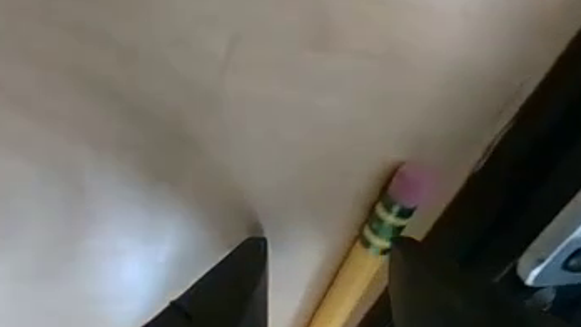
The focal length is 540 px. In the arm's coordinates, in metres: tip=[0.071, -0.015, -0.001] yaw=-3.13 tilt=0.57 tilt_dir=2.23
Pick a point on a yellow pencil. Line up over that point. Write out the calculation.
Yellow pencil: pixel (359, 276)
Going straight down, the gripper lands at: (316, 237)
Offset right in the image ≈ 0.009 m
Offset up in the image ≈ -0.012 m
Image right, in the arm's axes = (cos(yaw), sin(yaw)) = (cos(-3.13), sin(-3.13)) = (-1.000, -0.012)
Image up, in the arm's axes = (-sin(yaw), cos(yaw)) = (0.012, -1.000)
Move = offset right × image right + offset up × image up = 0.009 × (-1.000, -0.012) + (-0.012) × (0.012, -1.000) = (-0.009, 0.012) m
New position = tip + move = (0.071, -0.015) + (-0.009, 0.012) = (0.062, -0.003) m
Length of the move = √((-0.009)² + 0.012²) = 0.015 m
Lined up to begin with (within 0.02 m)? 0.015 < 0.02, so yes
